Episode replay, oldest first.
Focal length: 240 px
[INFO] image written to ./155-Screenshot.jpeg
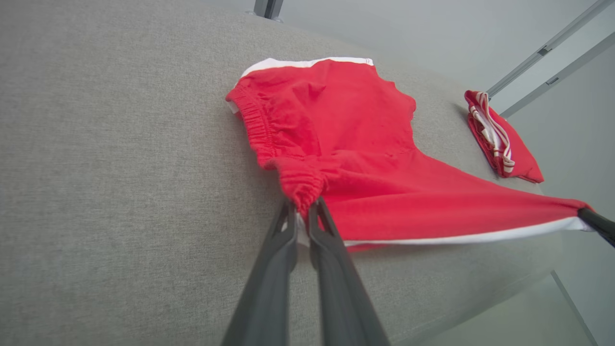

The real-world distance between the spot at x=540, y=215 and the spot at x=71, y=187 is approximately 422 mm.
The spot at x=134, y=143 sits 193 mm from the camera.
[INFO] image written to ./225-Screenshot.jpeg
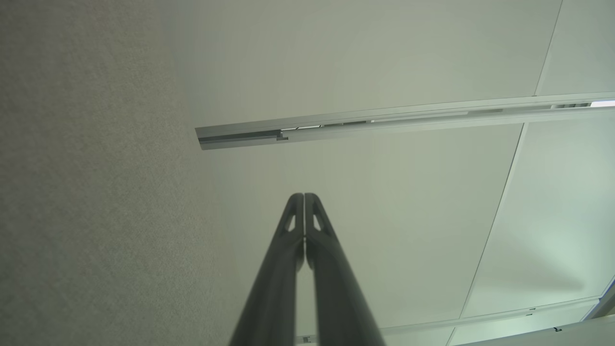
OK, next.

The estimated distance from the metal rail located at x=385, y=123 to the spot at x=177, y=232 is 449 mm.
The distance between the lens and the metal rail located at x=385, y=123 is 518 mm.
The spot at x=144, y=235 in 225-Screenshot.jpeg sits 207 mm from the camera.
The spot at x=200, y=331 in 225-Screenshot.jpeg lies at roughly 290 mm from the camera.
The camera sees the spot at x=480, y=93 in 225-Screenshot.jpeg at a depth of 474 mm.
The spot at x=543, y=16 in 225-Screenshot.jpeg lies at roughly 430 mm from the camera.
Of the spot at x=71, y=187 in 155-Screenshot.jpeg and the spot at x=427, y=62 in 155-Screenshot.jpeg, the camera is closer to the spot at x=71, y=187 in 155-Screenshot.jpeg.
